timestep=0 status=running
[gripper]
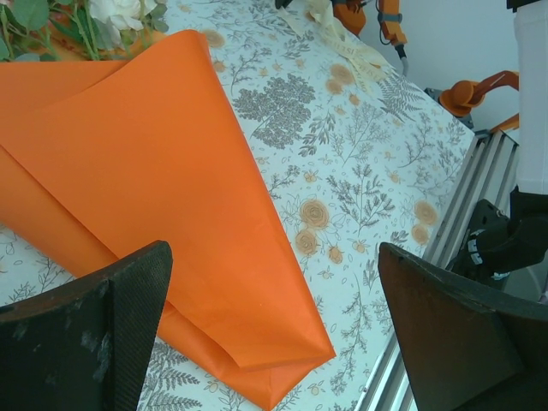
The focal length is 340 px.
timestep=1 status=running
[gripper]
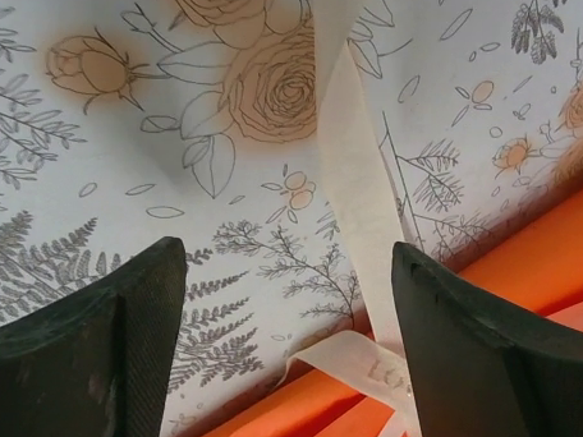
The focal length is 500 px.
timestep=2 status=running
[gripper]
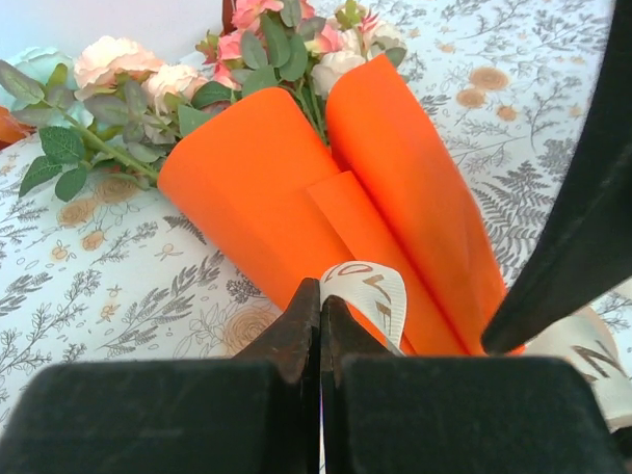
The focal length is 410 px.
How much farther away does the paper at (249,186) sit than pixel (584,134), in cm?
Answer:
about 13.4 centimetres
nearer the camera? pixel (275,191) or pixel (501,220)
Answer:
pixel (275,191)
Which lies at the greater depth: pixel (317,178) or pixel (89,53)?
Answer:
pixel (89,53)
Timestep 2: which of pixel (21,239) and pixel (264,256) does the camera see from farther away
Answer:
pixel (21,239)
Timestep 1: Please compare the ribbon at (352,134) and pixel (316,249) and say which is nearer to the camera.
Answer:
the ribbon at (352,134)
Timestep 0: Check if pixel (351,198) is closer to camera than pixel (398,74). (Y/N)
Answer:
Y
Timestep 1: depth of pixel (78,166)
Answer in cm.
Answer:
about 14.0 centimetres
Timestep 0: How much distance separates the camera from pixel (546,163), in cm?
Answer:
about 35.0 centimetres
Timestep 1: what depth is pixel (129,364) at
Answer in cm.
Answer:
about 10.1 centimetres
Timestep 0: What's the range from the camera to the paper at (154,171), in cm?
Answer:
about 32.2 centimetres
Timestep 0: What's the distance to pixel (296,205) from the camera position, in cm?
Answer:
about 41.1 centimetres
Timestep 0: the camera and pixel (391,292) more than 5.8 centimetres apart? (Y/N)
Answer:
Y
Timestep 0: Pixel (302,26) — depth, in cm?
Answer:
about 58.5 centimetres
